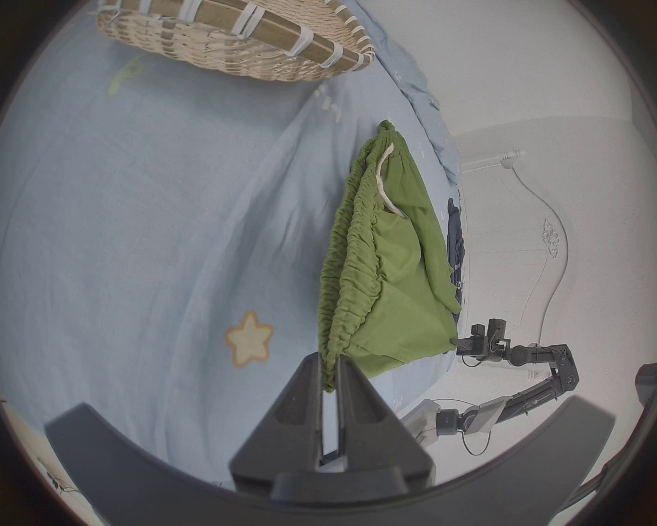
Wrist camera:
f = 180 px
Give me the range from the camera to the point at [273, 196]. In centimeters, please. 12.3 cm
Would you say the point at [240, 359] or the point at [472, 253] is farther from the camera? the point at [472, 253]
Give an estimate of the distance between the point at [193, 225] and the point at [231, 401]. In centimeters, please. 11.5 cm
Find the distance between the point at [209, 305] and the camera. In centimeters, please. 9.1 cm
Checking: how far is the point at [231, 401] from my camera right now? In centimeters, please. 9.1 cm
